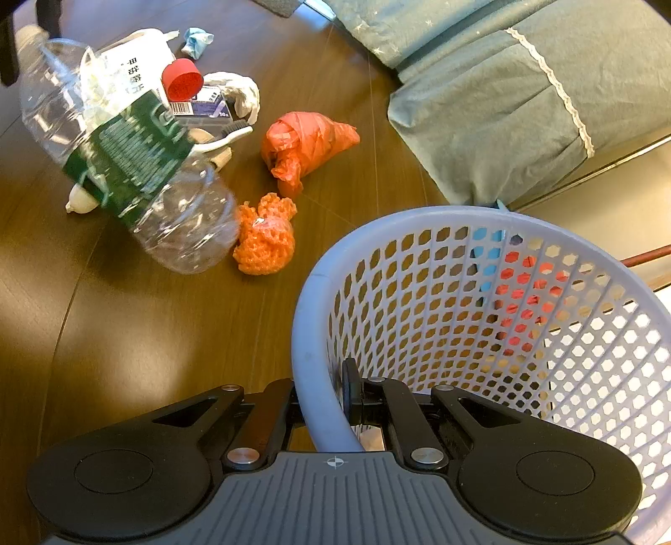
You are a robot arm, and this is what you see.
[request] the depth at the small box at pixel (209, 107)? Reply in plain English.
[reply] About 9.8in.
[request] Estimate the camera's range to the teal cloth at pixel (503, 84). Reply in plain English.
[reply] Looks like 19.1in.
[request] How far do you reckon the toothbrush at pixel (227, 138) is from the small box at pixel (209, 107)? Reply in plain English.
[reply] I'd say 1.7in.
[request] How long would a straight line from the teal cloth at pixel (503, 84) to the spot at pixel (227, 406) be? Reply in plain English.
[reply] I get 29.7in.
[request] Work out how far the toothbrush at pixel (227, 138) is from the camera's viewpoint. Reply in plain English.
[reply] I'd estimate 10.1in.
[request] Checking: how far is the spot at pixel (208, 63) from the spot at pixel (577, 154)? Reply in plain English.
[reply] About 28.4in.
